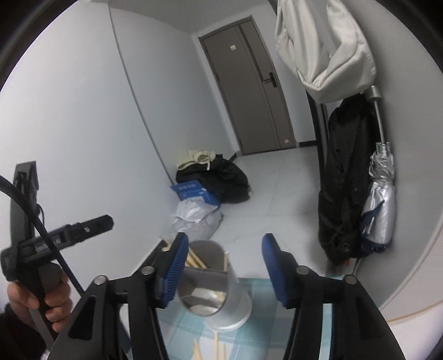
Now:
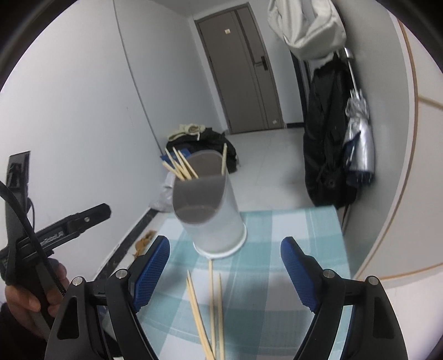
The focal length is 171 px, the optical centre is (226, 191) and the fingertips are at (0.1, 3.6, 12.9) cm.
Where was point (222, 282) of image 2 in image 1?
[226, 353]
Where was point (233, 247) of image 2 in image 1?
[238, 321]
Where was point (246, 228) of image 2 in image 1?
[252, 301]
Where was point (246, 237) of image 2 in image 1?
[251, 312]
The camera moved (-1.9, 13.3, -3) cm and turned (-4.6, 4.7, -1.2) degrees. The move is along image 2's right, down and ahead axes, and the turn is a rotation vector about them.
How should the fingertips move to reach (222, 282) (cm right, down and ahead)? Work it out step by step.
Match in image 1: (226, 353)
Lens distortion: too large to triangulate
Estimated depth ≈ 27.2 cm
Right of the camera ≈ -0.7 cm
Down from the camera ≈ 16.1 cm
Offset = (right, down, depth) − fingertips = (-0.7, 16.1, 27.2) − (0.1, 3.6, 12.9) = (-0.8, 12.5, 14.3) cm
Between the fingers? no
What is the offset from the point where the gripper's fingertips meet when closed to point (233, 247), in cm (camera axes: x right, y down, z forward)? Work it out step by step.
Match in image 1: (238, 321)
Lens distortion: too large to triangulate
Estimated depth ≈ 31.5 cm
Right of the camera ≈ 1.3 cm
Down from the camera ≈ 10.7 cm
Offset = (right, down, depth) − fingertips = (1.3, 10.7, 31.5) − (0.1, 3.6, 12.9) = (1.2, 7.1, 18.6) cm
Between the fingers? no
